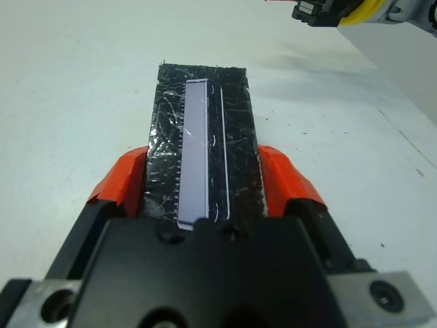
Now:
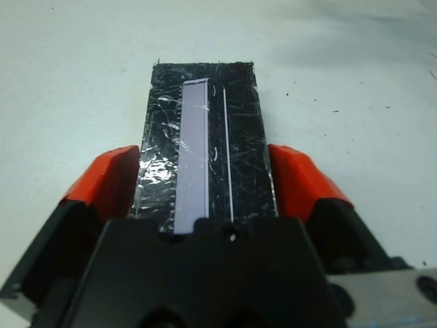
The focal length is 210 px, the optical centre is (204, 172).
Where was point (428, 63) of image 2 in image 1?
[379, 104]
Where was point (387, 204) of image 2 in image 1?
[347, 200]
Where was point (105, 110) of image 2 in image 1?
[119, 119]
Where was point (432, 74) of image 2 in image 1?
[383, 112]
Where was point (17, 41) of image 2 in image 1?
[45, 63]
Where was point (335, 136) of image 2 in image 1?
[304, 150]
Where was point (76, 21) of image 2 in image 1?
[98, 54]
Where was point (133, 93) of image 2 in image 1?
[143, 108]
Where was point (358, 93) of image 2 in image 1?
[322, 122]
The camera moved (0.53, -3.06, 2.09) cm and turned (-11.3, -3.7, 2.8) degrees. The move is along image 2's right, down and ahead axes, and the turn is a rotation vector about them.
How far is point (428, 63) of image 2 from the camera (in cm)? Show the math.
Match in image 1: (379, 104)
Lens distortion: too large to triangulate
Depth ~ 17.1 cm
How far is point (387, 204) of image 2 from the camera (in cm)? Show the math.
Match in image 1: (347, 200)
Lens distortion: small
Corrected for the turn = (347, 200) rotated by (11.3, 3.7, -2.8) degrees = (367, 151)
Shift in y = 151 - 204 = -53 px
Pixels from centre = 151 - 172 = -21 px
Depth = (focal length * move down - pixels from centre * move ahead) / shift = (210 * (-3.06) - (-21) * 2.09) / (-53) = (-642.6 - (-43.89)) / (-53) = -598.71 / (-53) = 11.3 cm
